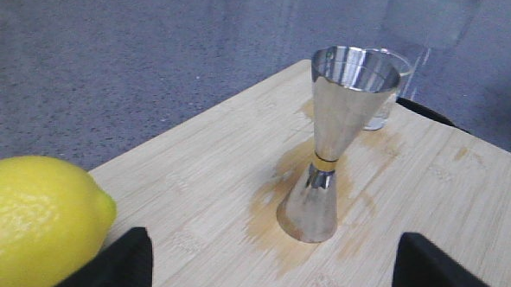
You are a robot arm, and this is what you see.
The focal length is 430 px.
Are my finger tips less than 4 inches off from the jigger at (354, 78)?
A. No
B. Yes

A. No

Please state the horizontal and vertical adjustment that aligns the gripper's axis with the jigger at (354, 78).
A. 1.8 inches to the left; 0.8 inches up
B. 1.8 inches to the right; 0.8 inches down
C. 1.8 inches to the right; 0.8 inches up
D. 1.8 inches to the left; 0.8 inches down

C. 1.8 inches to the right; 0.8 inches up

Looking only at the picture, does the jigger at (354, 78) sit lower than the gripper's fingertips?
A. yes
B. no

B. no

